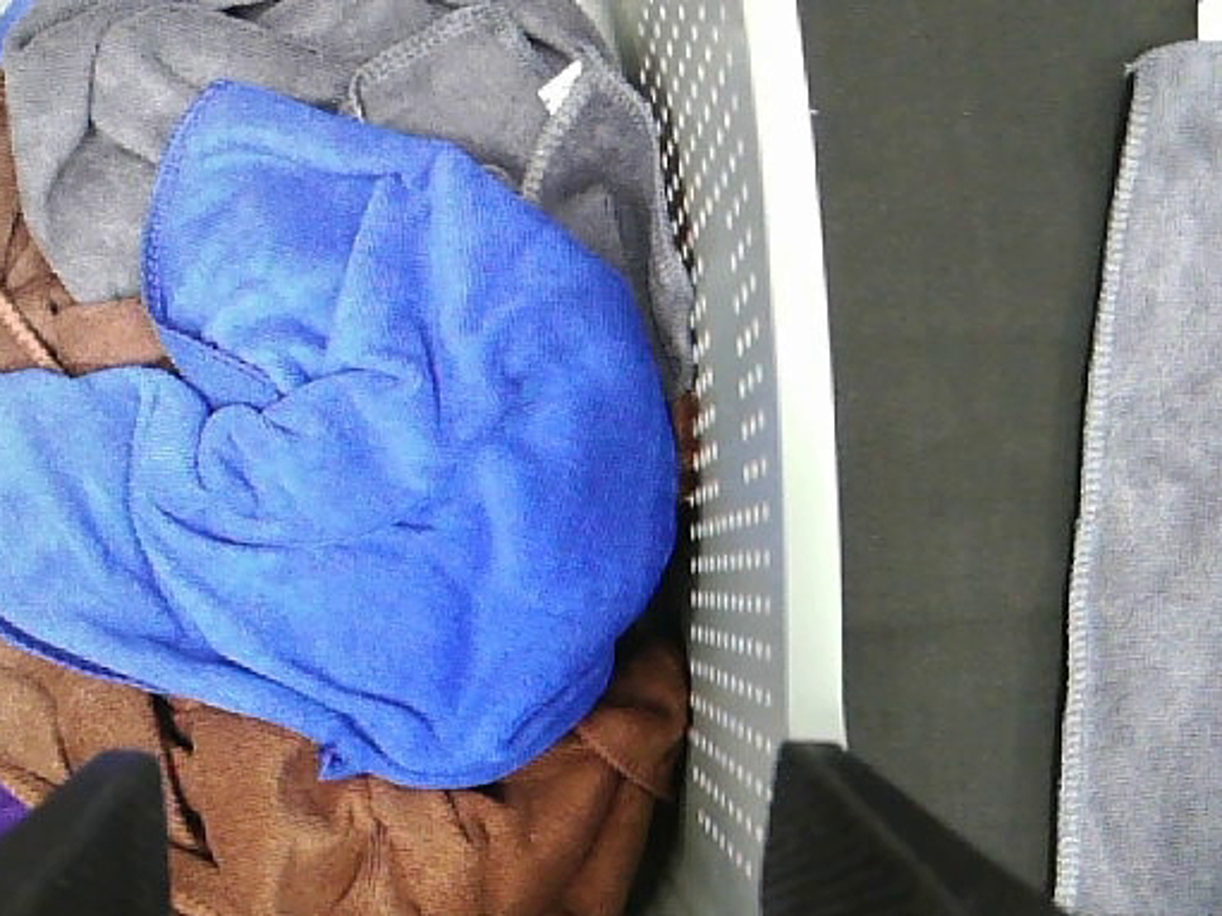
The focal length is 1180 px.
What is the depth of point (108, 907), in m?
0.102
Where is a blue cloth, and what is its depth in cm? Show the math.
Position in the image: (379, 532)
Edge pixels: (167, 692), (403, 135)
Span in pixels = √((403 - 167)² + (692 - 135)²) = 605 px
Real span ≈ 17.0 cm
Distance = focal length · real span / span in pixels = 1180 · 17.0 / 605 = 33.2 cm
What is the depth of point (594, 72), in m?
0.339
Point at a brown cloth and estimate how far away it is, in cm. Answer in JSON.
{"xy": [314, 890], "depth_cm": 32.6}
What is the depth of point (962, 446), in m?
0.396
